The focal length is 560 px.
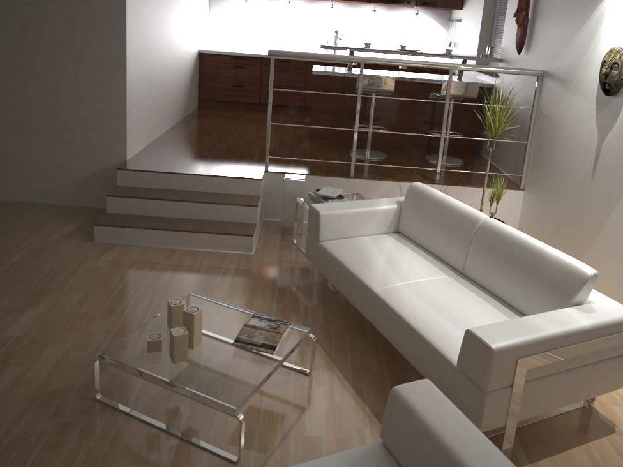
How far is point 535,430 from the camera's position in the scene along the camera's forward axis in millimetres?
2753

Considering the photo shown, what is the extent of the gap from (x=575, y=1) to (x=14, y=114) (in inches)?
183

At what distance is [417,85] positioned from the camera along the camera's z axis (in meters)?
5.83

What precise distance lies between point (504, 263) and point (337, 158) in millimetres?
2713

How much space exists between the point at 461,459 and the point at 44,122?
4358 mm

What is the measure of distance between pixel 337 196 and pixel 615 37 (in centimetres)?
217

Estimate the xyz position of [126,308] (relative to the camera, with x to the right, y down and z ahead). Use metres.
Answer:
(-1.12, 0.44, 3.48)

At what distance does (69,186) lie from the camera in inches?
195

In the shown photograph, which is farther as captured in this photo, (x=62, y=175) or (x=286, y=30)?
(x=286, y=30)

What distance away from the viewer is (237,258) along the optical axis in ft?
13.9

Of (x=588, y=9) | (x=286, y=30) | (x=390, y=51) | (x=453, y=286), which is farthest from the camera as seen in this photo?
(x=286, y=30)

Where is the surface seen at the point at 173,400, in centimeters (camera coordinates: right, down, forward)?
(-64, 77, 276)

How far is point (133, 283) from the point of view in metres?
3.78

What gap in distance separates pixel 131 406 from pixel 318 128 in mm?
3929

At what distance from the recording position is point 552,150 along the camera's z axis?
4366 mm

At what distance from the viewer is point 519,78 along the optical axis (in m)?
5.08

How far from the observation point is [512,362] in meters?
2.36

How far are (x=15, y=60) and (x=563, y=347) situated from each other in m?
4.54

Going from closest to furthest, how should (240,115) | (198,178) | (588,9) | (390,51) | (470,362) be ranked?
1. (470,362)
2. (588,9)
3. (198,178)
4. (390,51)
5. (240,115)

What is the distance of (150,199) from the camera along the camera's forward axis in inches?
175

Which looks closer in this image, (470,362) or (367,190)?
(470,362)

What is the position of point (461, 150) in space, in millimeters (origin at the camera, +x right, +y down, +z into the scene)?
(1652, -914, 6089)

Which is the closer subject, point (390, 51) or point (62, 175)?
point (62, 175)
